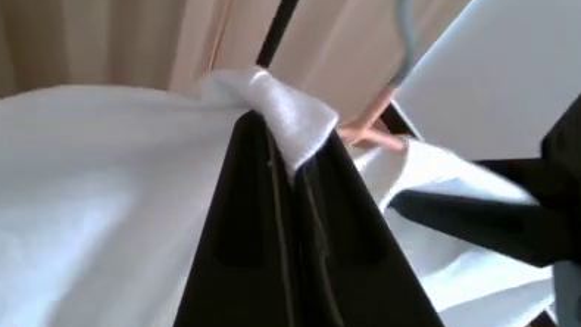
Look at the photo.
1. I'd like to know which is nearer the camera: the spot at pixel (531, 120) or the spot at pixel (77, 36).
spot at pixel (77, 36)
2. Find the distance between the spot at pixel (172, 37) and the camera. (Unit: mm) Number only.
818
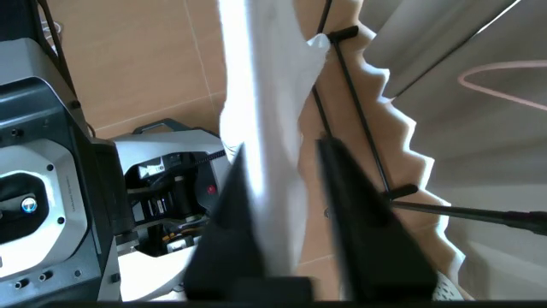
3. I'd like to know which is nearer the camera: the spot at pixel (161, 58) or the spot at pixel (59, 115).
spot at pixel (59, 115)
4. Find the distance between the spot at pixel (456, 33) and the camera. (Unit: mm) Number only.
759
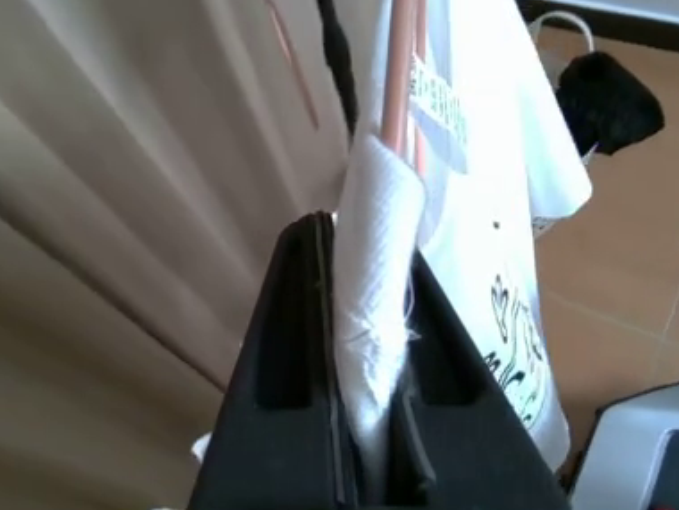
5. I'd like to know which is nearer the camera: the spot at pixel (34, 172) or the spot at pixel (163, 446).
spot at pixel (34, 172)
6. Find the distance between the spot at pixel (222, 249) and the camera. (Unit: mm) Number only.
1078
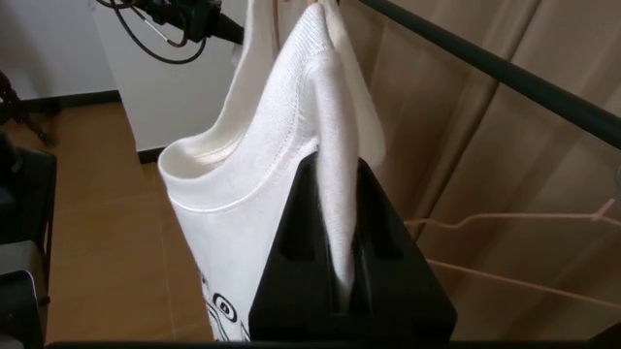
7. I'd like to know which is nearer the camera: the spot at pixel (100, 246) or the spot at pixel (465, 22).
spot at pixel (465, 22)
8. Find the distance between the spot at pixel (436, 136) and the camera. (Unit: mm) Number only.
755
